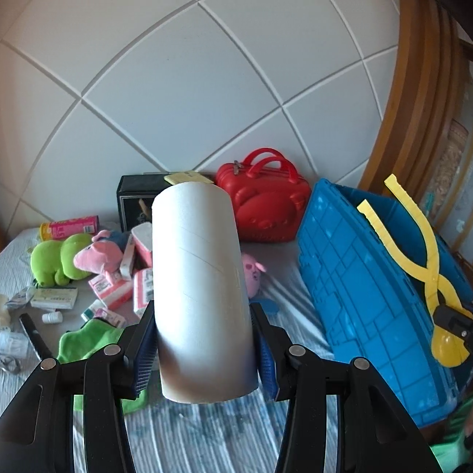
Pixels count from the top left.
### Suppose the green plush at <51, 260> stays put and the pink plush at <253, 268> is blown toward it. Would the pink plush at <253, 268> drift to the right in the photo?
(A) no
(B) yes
(A) no

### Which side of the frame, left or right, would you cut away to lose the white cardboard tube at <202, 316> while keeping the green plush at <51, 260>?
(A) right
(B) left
(A) right

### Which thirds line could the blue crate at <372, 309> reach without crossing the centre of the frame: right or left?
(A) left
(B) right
(B) right

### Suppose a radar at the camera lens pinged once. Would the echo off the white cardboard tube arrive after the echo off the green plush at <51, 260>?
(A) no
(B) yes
(A) no

